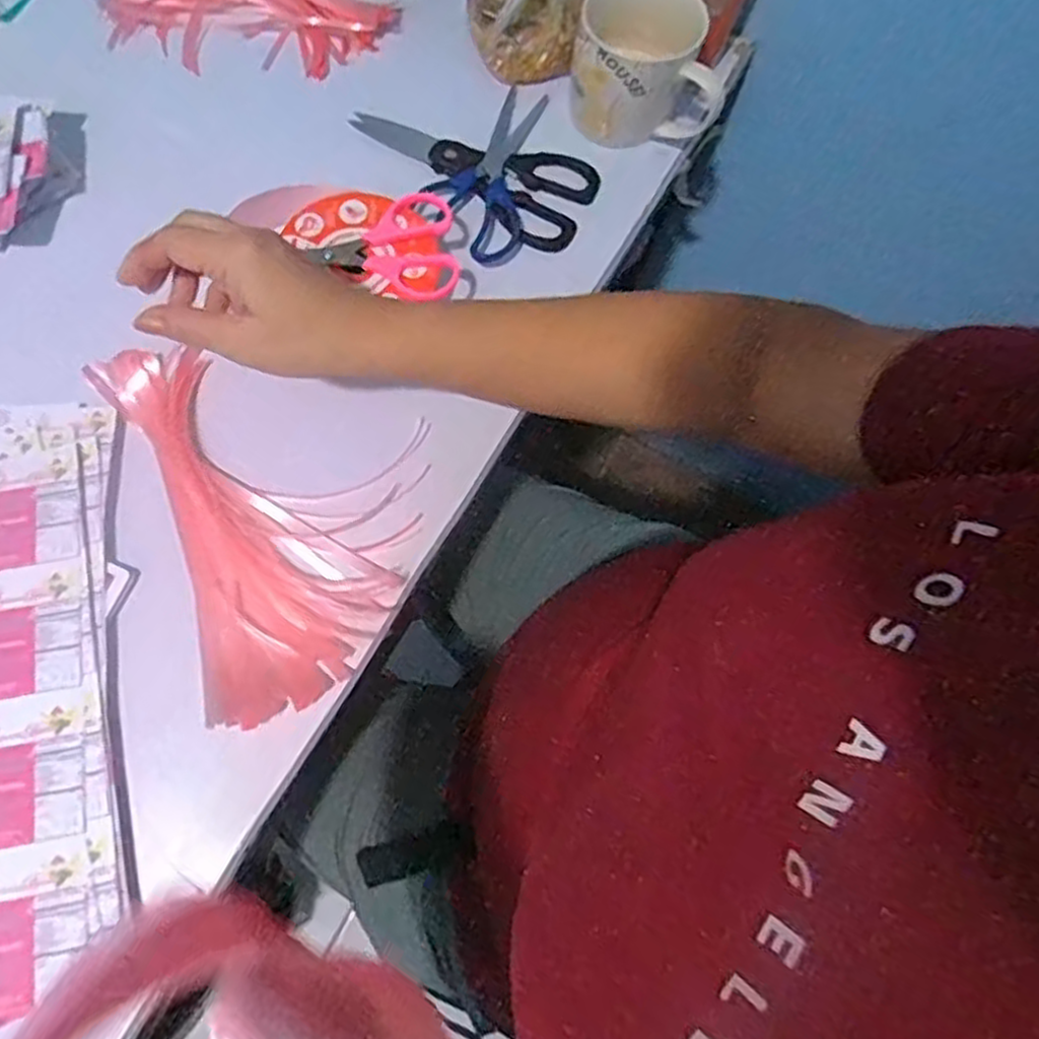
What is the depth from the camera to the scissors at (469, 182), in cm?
57.6
